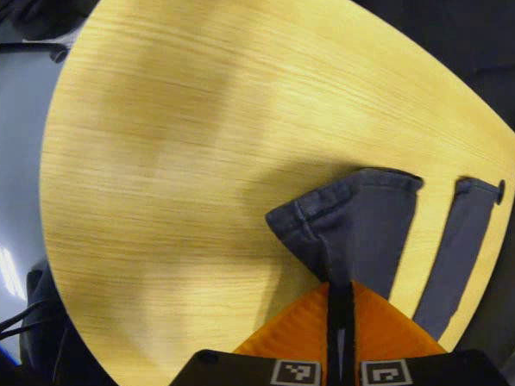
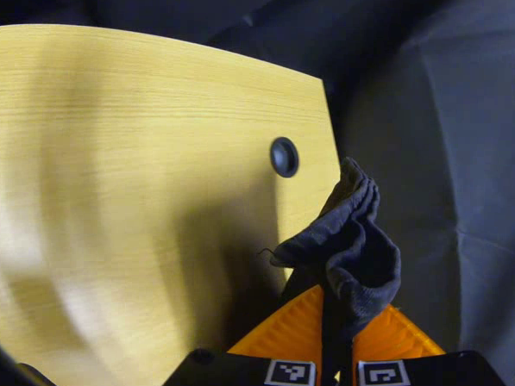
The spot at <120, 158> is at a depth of 18.6cm.
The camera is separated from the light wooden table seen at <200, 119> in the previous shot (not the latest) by 15.6cm.
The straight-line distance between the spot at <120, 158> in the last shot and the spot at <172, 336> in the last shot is 15.5cm.
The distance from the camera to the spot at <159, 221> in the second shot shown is 20.4cm.
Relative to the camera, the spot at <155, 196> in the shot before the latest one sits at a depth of 15.5cm.
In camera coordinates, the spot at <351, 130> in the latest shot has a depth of 40.9cm.
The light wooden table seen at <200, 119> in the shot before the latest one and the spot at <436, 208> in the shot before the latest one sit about 27.3cm from each other.
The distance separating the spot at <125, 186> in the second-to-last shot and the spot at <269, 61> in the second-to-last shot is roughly 12.4cm.
